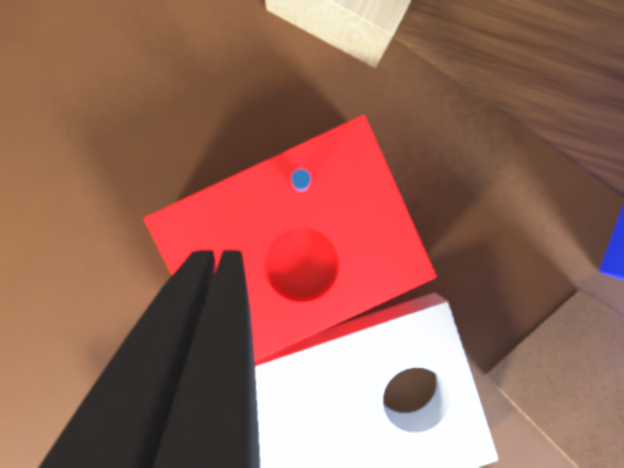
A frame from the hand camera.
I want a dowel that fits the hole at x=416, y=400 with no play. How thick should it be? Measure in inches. Roughly 1.4 in
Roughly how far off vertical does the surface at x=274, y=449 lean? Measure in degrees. Roughly 90 degrees
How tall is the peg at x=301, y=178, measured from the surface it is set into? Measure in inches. Roughly 1.0 in
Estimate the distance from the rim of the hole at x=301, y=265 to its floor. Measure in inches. Roughly 0.4 in
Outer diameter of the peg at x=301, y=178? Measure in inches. Roughly 0.3 in
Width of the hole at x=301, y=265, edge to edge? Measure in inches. Roughly 1.4 in
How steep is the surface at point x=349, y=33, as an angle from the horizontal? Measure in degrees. Roughly 90 degrees
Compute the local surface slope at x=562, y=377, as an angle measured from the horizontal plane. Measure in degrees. Roughly 56 degrees
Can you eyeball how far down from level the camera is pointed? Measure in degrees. Roughly 86 degrees
